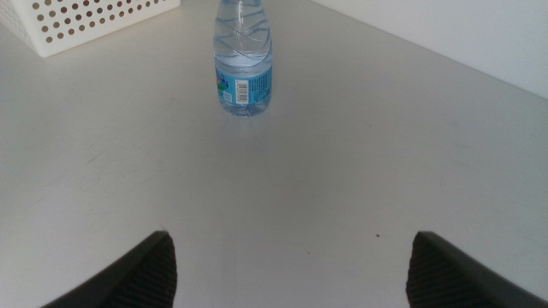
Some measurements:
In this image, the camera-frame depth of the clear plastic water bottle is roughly 40 cm.
